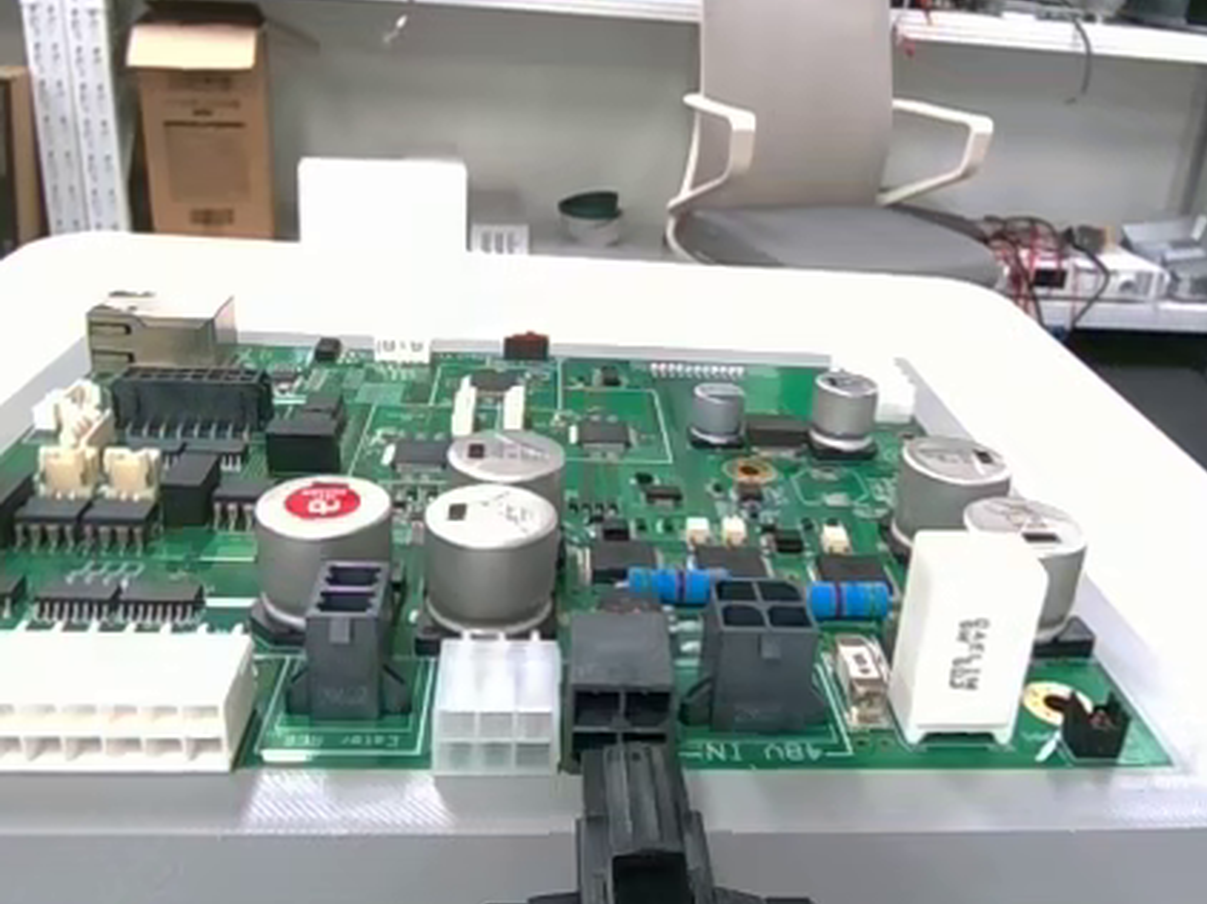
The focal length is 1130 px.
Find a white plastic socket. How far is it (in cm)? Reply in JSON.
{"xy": [484, 702], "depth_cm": 12.7}
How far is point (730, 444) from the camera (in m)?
0.222
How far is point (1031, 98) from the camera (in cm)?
293.9
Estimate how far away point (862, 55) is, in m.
2.163
